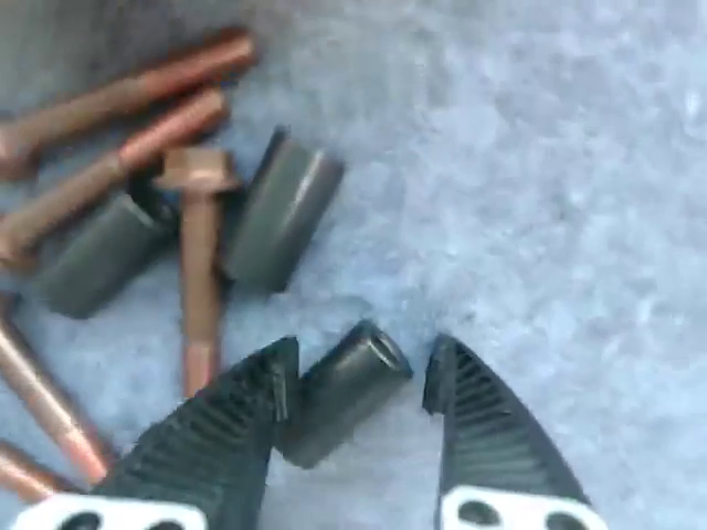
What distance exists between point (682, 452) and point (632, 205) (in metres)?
0.063

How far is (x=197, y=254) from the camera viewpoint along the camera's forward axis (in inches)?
4.79

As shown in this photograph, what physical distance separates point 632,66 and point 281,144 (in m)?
0.081

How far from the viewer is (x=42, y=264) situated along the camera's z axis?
128mm

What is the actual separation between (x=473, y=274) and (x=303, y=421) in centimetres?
5.6

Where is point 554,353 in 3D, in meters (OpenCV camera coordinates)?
(0.048, 0.022, 0.125)

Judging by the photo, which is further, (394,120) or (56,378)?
(56,378)

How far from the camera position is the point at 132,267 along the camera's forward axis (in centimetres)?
12.4

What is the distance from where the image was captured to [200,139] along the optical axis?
12.8 cm

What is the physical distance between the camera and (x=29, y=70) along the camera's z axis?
0.134 meters

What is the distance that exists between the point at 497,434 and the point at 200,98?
100 millimetres

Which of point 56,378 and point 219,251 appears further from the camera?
point 56,378

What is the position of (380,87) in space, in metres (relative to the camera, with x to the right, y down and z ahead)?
(0.005, -0.043, 0.121)

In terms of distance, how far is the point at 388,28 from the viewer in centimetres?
11.7

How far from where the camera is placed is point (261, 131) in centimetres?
12.7

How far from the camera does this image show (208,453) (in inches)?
3.45

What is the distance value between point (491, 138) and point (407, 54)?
28mm

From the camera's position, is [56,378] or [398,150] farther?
[56,378]

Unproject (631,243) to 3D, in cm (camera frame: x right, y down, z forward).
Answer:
(6.4, -0.5, 11.9)

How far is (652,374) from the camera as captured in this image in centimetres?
12.2

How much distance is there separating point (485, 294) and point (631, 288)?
3.4cm
